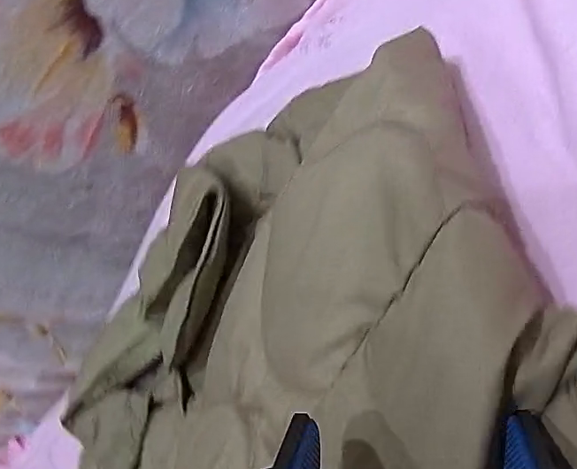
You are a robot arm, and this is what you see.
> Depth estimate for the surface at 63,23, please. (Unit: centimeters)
About 37.8 cm
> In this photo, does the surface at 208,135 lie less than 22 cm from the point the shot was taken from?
No
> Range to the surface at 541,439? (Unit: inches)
About 3.6 in
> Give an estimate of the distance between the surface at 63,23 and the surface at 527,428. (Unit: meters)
About 0.414 m
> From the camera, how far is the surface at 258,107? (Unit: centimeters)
About 36.9 cm
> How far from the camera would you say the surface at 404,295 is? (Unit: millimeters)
About 143 mm
